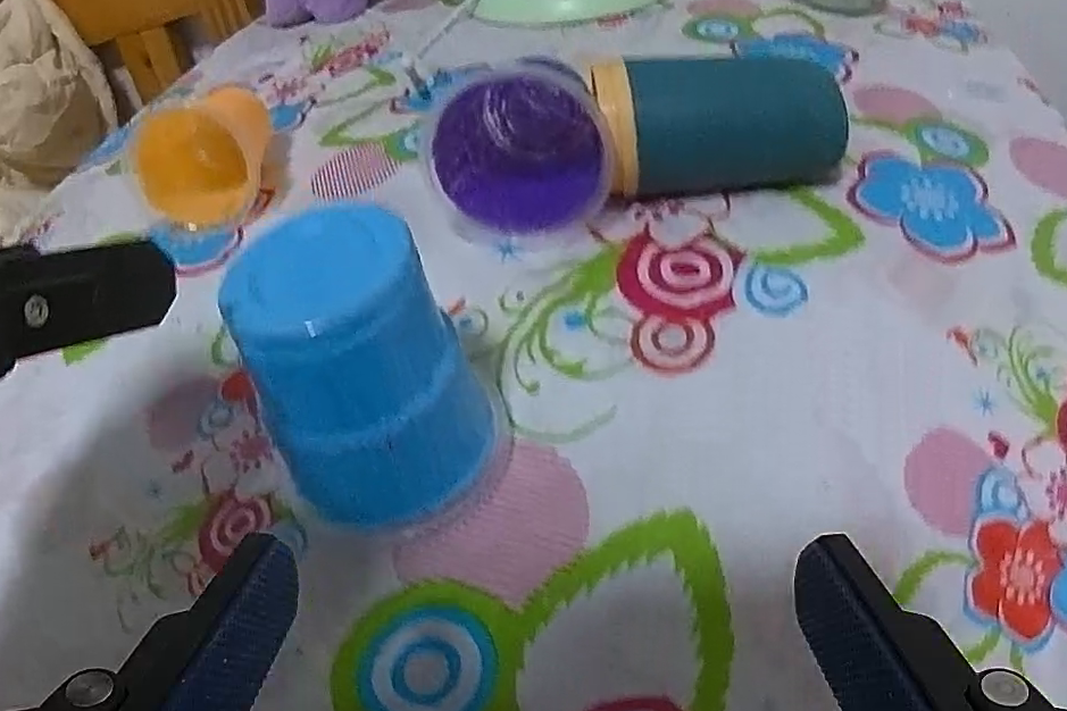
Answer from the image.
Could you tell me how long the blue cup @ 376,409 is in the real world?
It measures roughly 9.2 cm.
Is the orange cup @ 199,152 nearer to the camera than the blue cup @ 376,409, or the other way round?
That's the blue cup.
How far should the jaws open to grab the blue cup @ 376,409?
Something like 5.5 cm.
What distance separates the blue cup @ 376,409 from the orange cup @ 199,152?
My estimate is 27.8 cm.
